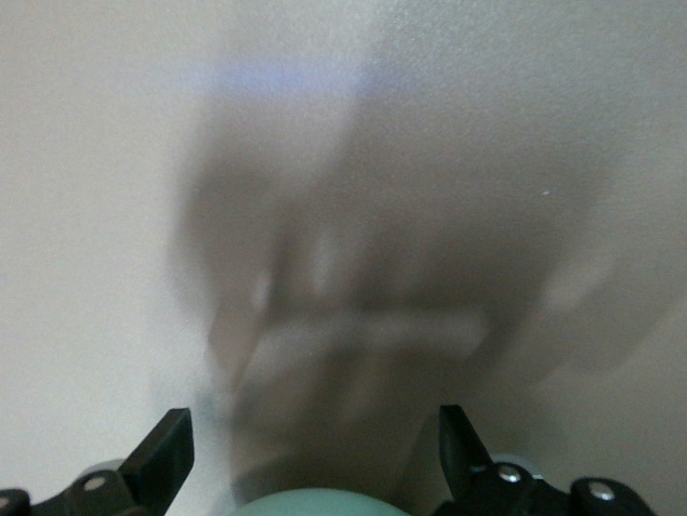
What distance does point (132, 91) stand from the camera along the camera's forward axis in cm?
12.0

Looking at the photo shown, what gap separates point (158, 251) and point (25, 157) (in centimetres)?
5.0

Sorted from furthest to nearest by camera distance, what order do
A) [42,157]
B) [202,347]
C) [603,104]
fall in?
[202,347]
[42,157]
[603,104]

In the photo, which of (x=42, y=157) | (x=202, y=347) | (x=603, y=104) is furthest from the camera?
(x=202, y=347)

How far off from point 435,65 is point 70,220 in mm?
126

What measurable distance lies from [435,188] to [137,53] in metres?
0.092

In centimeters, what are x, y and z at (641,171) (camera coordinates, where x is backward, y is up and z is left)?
(-11.0, 2.3, -8.0)

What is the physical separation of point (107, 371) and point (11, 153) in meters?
0.087

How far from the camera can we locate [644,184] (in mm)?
112

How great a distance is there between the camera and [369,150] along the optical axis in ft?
0.388

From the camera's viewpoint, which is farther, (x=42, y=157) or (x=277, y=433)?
(x=277, y=433)

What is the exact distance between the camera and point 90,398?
0.574 feet

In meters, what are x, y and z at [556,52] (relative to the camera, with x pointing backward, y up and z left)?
(-0.102, 0.051, -0.053)

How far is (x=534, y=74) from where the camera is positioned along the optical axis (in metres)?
0.105

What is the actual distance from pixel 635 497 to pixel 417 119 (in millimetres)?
104

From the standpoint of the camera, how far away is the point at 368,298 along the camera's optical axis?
13.7cm

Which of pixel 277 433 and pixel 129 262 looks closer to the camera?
pixel 129 262

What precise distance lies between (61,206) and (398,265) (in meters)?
0.114

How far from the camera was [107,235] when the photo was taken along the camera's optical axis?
0.141 meters

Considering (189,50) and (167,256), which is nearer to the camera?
(189,50)

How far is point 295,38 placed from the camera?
109 millimetres

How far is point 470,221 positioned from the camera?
0.122 m

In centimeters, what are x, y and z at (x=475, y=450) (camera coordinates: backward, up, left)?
(-11.6, -5.4, -3.7)
